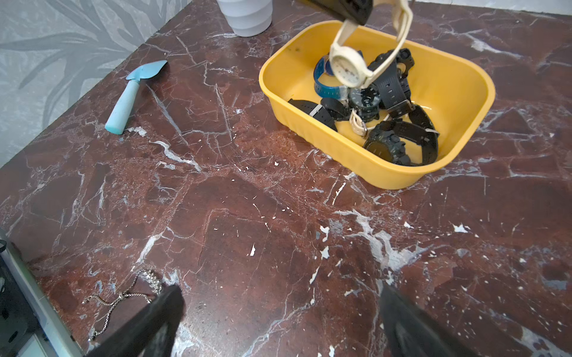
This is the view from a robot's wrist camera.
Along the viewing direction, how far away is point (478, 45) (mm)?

318 mm or so.

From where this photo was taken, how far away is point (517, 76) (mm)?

Point (517, 76) sits about 282 mm away.

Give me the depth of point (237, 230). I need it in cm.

Roughly 25.2 cm from the viewpoint.

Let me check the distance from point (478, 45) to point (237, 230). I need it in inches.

Looks like 17.9 in.

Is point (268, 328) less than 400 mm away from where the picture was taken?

Yes

